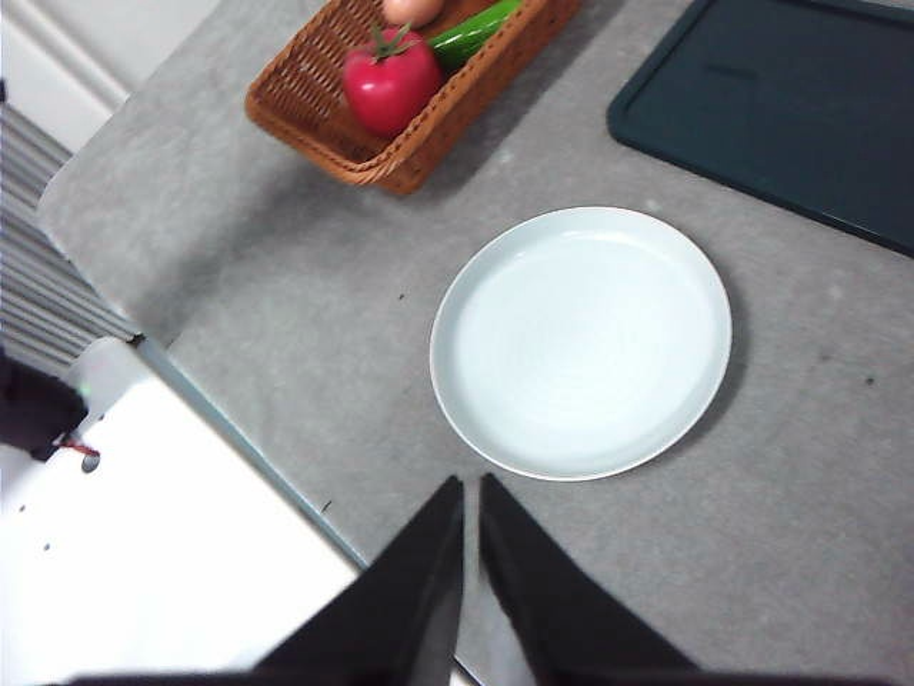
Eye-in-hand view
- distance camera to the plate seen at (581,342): 41 cm.
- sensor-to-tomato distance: 46 cm.
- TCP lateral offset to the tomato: Left 6 cm.
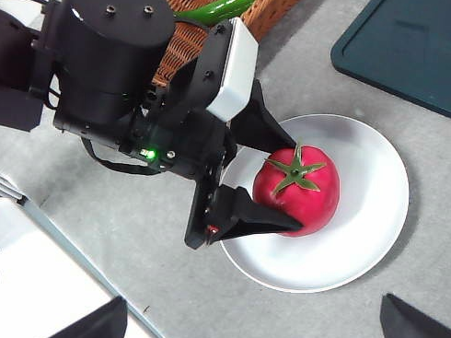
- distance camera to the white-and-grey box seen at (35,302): 47 cm.
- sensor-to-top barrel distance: 21 cm.
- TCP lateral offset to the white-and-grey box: Left 25 cm.
